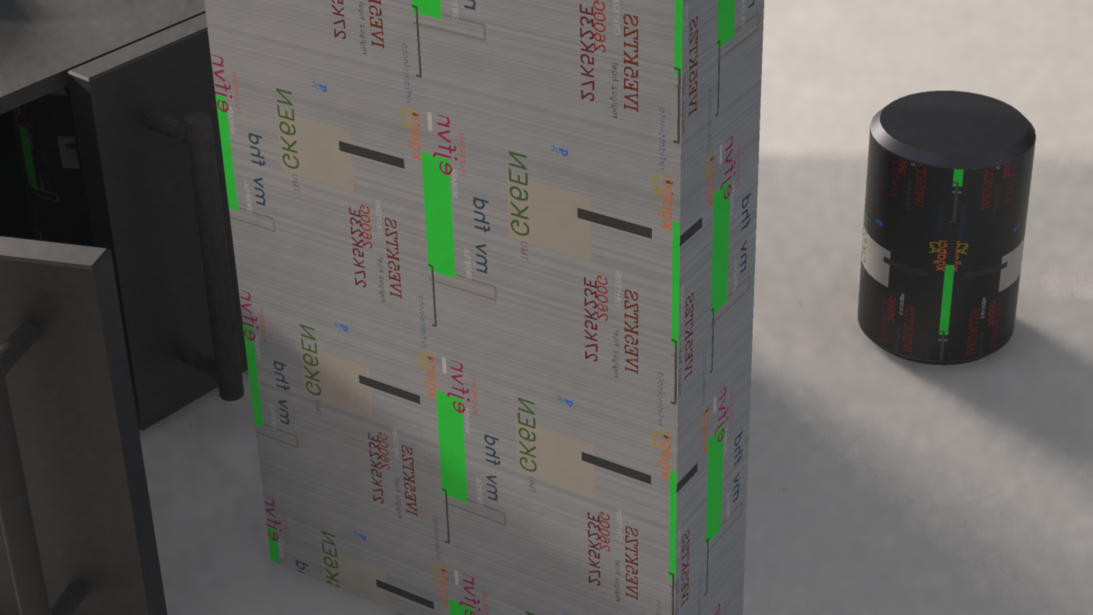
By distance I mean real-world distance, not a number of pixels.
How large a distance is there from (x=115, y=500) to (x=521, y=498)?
15.0 centimetres

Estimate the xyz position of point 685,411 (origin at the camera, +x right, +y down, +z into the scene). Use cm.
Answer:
(4.6, 3.5, 68.0)

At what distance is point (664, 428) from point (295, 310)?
157mm

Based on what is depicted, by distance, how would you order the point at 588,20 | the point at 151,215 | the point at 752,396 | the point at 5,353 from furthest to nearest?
the point at 752,396, the point at 151,215, the point at 5,353, the point at 588,20

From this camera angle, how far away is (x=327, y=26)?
68.1cm

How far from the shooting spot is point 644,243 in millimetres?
649

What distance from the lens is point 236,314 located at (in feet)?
3.073

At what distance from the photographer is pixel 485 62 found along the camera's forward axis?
650 millimetres

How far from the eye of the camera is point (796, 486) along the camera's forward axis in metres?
0.872

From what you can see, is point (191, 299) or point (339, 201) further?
point (191, 299)

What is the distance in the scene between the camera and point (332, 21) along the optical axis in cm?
67.8

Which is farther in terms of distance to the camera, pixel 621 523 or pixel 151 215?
pixel 151 215

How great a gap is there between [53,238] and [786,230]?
1.221 ft

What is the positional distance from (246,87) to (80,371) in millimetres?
117

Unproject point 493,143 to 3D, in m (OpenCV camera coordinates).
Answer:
(-0.017, -0.054, 0.664)

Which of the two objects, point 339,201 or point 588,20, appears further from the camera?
point 339,201

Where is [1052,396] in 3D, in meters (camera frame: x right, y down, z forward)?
(0.231, 0.040, 0.926)

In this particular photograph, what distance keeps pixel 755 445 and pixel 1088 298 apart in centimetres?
21.0

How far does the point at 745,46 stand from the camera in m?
0.644

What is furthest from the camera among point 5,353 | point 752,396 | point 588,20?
point 752,396

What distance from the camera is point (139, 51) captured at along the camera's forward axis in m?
0.846

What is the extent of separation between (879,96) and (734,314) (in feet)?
1.753

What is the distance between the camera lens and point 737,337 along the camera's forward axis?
2.302 ft
